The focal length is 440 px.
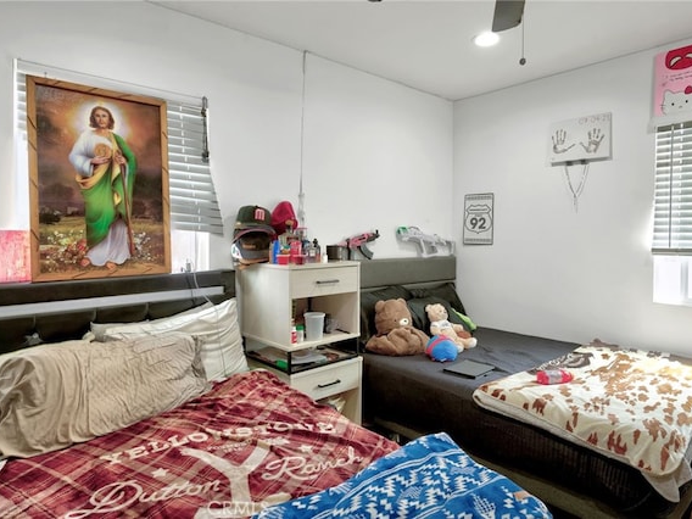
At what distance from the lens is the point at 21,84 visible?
1920mm

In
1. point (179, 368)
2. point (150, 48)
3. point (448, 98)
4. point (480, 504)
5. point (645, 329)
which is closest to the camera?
point (480, 504)

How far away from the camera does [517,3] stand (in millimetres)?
1426

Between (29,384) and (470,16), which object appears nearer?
(29,384)

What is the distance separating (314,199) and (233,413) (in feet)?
5.19

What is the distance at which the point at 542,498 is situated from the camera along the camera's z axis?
1.96 metres

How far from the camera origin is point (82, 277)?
2067 mm

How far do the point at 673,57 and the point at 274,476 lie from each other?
3.23 meters

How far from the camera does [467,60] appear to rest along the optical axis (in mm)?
2970

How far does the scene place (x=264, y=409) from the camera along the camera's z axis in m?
1.83

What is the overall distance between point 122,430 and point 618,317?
303cm

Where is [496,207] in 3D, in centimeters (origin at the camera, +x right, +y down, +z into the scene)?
(127, -44, 363)

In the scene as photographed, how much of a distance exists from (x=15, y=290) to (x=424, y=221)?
280 centimetres

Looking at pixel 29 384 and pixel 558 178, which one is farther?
pixel 558 178

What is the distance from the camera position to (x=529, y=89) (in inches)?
133

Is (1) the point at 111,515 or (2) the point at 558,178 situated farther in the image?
(2) the point at 558,178

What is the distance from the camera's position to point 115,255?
2.16 meters

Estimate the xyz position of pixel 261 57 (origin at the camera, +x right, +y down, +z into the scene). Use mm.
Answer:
(-514, -1228, 2672)

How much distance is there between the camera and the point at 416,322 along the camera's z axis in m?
3.10

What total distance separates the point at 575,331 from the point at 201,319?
2613 millimetres

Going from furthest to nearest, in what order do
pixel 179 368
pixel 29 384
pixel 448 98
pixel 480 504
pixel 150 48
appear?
pixel 448 98 > pixel 150 48 > pixel 179 368 > pixel 29 384 > pixel 480 504

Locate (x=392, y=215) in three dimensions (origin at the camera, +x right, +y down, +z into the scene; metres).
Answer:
(0.38, -0.35, 3.47)

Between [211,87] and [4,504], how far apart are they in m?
2.08
